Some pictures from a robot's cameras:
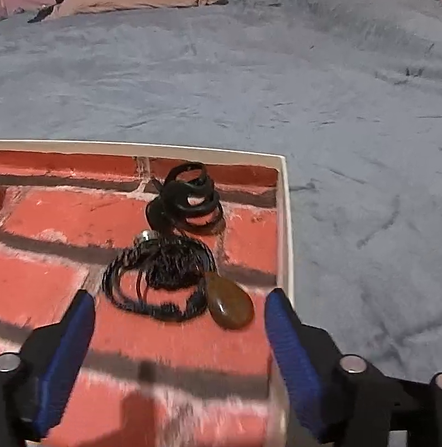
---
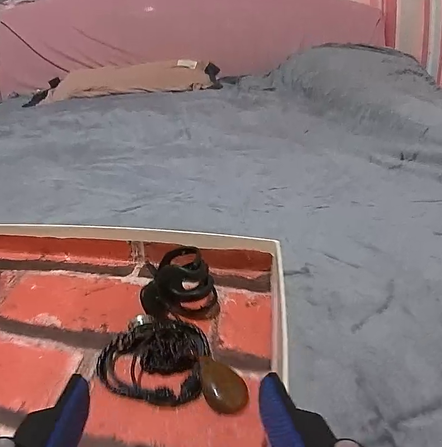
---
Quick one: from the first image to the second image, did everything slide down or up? down
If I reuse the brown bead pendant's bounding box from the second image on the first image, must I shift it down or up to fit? up
